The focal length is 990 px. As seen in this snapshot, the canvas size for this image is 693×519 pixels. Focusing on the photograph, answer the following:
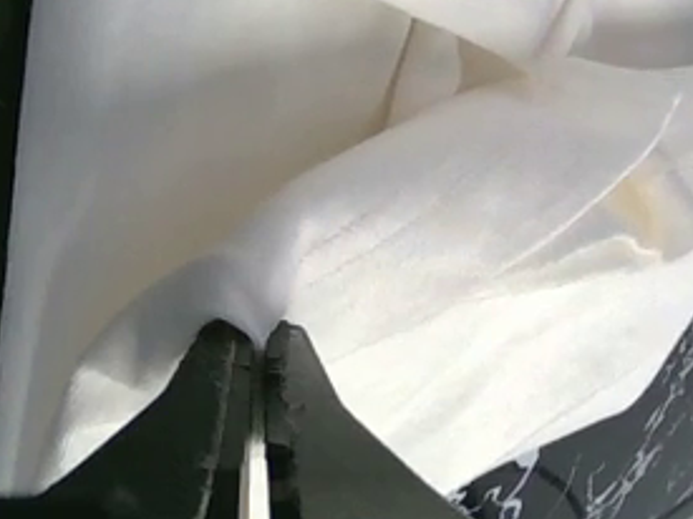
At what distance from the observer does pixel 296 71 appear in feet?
0.601

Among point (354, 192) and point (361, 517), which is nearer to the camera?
point (361, 517)

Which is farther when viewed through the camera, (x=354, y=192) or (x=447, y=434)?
(x=447, y=434)

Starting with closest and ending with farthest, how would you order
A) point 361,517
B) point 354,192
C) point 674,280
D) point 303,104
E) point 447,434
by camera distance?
1. point 361,517
2. point 354,192
3. point 303,104
4. point 447,434
5. point 674,280

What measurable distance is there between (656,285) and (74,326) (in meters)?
0.200

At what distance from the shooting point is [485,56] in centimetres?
21.8

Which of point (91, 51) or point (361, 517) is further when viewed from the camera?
point (91, 51)

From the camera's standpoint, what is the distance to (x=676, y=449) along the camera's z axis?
604 mm

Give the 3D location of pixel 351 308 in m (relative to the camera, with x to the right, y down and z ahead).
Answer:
(0.001, 0.009, 0.180)

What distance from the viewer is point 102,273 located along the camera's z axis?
0.577ft

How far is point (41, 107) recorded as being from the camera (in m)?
0.151

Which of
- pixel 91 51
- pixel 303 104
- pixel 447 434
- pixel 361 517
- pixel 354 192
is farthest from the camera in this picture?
pixel 447 434

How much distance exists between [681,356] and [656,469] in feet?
0.406

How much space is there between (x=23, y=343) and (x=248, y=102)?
0.196 feet

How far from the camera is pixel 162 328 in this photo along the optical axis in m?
0.143

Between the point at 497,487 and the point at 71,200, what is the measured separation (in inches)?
11.81

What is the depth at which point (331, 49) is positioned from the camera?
0.612 ft

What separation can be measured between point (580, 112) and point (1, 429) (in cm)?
14.0

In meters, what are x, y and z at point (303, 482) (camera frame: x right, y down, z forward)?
(-0.004, 0.019, 0.084)

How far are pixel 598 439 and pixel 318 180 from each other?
1.166ft

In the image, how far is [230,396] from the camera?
0.107 m

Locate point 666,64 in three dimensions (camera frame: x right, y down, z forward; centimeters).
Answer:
(9.1, -5.6, 28.4)

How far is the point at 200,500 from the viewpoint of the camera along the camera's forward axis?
0.079 metres
